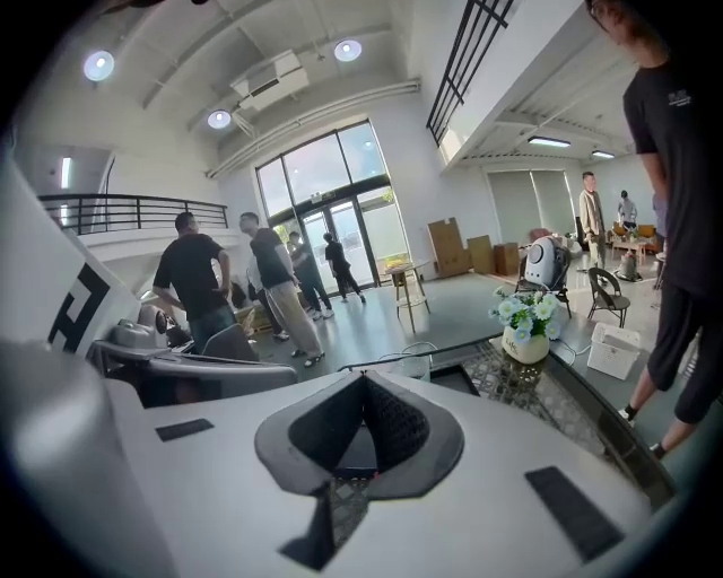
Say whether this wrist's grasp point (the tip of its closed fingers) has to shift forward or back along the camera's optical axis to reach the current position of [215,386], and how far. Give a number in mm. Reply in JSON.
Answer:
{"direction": "back", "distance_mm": 30}

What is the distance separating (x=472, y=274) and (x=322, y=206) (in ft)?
12.56

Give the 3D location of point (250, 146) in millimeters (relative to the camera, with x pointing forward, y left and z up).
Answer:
(3154, 2906, 3675)

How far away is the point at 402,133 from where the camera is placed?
314.8 centimetres

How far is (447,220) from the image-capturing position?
3318 mm

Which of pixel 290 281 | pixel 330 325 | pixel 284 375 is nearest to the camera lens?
pixel 284 375

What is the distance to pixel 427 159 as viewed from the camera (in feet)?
10.57

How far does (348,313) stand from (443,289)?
5.763 ft

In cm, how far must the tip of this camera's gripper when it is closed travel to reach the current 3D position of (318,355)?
186.2

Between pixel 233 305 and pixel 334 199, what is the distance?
12.526 feet

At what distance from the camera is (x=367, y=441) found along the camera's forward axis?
0.25m

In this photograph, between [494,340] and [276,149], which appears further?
[276,149]

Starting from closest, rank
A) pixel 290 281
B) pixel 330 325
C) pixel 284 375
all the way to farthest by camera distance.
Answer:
pixel 284 375 → pixel 290 281 → pixel 330 325

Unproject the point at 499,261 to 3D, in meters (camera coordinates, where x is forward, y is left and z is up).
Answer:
(3.156, -3.003, 0.603)

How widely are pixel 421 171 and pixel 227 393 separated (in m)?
4.45

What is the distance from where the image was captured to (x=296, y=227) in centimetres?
410.7

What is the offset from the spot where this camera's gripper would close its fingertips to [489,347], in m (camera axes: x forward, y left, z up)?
(0.306, -0.370, -0.115)

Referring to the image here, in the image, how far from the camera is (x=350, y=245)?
4186 millimetres

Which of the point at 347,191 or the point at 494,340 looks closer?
the point at 494,340

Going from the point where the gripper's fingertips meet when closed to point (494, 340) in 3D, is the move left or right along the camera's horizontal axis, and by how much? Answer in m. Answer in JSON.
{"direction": "right", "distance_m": 0.398}

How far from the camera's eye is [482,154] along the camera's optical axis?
9.270ft

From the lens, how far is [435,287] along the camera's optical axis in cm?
313.6

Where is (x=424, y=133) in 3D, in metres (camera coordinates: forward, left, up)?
(3.069, -1.429, 3.639)

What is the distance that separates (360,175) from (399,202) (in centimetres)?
117.0

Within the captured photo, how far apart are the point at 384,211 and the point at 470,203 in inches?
79.46

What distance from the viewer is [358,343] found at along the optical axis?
1957mm

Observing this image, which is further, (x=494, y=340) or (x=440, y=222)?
(x=440, y=222)
